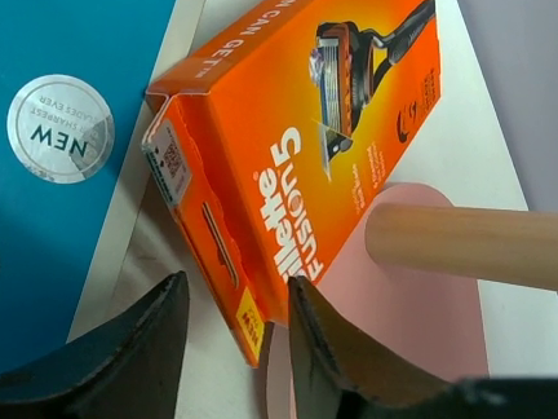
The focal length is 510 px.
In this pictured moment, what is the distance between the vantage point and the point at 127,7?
0.142 meters

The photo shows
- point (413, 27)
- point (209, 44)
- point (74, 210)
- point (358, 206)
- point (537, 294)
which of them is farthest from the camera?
point (537, 294)

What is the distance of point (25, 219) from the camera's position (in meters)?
0.126

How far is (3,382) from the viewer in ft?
0.229

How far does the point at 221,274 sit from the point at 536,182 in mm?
379

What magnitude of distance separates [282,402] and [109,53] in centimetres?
15.8

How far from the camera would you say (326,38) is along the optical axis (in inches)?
7.09

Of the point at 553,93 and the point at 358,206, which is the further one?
the point at 553,93

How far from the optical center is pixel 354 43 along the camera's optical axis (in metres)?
0.198

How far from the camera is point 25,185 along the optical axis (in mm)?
126

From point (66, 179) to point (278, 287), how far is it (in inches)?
3.09

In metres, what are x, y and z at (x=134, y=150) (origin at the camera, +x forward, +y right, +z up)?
(0.147, -0.042, 0.017)

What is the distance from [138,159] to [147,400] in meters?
0.075

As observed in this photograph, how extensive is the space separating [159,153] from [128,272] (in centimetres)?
7.3

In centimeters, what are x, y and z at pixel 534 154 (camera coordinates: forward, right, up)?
(42.6, 20.9, 4.5)

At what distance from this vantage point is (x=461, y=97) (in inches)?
14.26

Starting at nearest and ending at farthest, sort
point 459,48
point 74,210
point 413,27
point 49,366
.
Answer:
point 49,366 < point 74,210 < point 413,27 < point 459,48

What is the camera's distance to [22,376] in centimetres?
7.2

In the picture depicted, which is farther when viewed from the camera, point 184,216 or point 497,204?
point 497,204

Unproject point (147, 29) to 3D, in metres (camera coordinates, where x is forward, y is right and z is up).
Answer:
(0.147, -0.038, 0.052)

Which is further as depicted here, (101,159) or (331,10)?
(331,10)

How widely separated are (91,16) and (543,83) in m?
0.343

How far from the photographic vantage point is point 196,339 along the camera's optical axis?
210 millimetres
